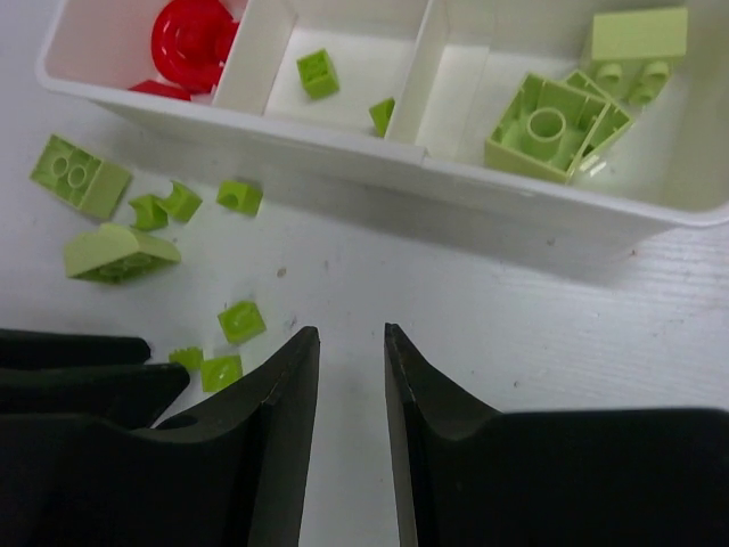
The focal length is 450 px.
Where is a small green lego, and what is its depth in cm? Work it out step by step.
Position in the image: (82, 179)
Endpoints: (38, 158), (120, 199)
Size in pixels = √((120 - 38)² + (199 - 158)²) = 92 px
Physical size ≈ 5.4 cm
Depth = focal length · physical size / size in pixels = 450 · 5.4 / 92 = 26.4 cm
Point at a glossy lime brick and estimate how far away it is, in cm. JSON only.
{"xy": [112, 255], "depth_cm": 22.3}
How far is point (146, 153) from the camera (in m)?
0.27
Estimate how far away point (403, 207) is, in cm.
21.8
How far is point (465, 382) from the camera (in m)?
0.20
